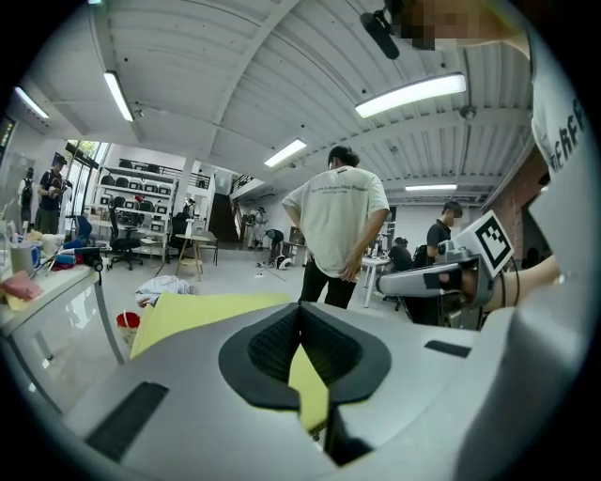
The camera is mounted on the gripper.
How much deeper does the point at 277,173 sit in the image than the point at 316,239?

3.15 metres

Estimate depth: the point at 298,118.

1.86 metres

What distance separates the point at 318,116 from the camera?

1.75 metres

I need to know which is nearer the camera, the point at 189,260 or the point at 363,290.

The point at 189,260

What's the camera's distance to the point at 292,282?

2.84 metres

